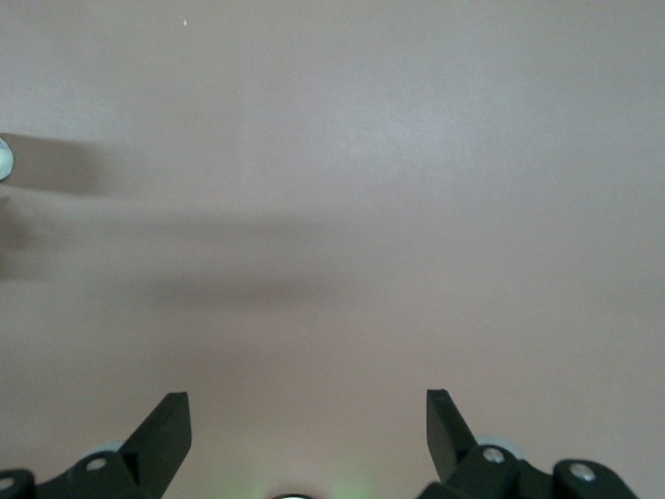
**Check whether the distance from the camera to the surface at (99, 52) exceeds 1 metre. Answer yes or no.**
No

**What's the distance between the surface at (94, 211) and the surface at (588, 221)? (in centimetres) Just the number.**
74.4

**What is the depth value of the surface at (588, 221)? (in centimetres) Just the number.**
60.1

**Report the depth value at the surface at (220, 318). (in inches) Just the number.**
24.9

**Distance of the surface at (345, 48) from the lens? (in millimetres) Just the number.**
553

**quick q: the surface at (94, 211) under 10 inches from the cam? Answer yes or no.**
No

